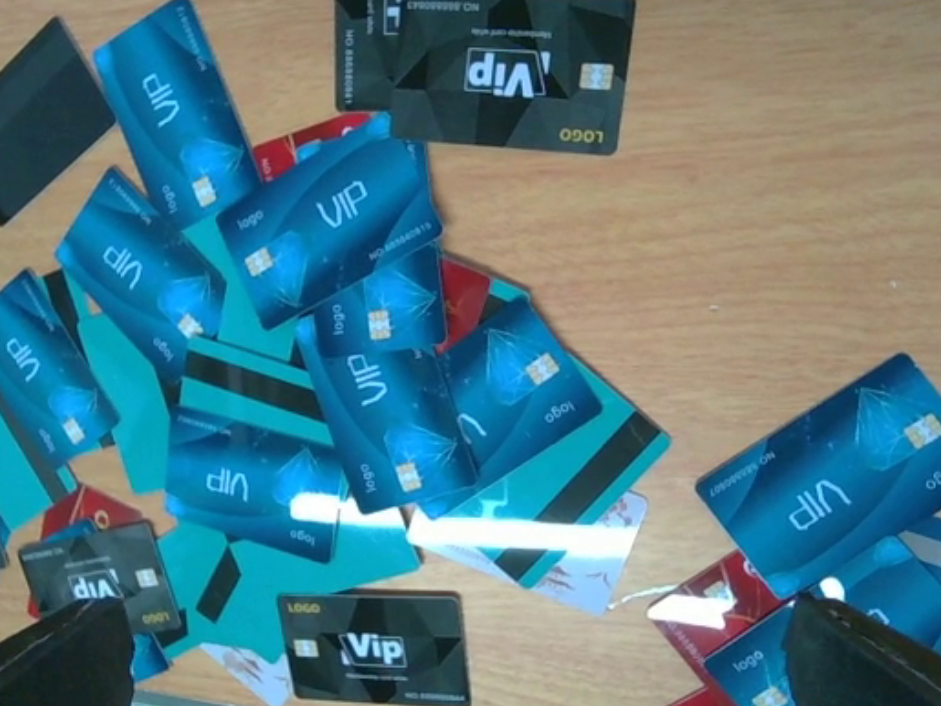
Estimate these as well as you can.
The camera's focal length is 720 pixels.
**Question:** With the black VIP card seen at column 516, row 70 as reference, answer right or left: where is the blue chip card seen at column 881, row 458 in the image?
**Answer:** Right

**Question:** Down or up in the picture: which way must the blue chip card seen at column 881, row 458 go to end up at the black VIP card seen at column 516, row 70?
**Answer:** Up

